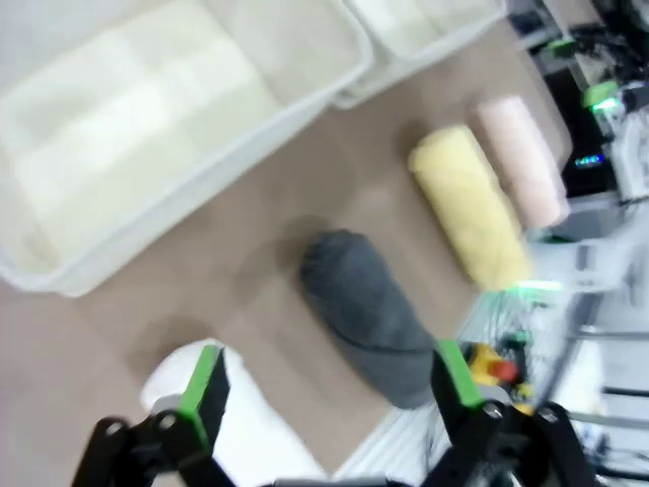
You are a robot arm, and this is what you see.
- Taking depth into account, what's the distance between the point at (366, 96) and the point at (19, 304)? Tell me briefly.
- I'd say 42.1 cm.
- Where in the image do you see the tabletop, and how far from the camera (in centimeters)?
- (244, 294), 32.9 cm
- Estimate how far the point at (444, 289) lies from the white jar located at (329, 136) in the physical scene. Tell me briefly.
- I don't see a white jar.
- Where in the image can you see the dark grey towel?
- (370, 316)
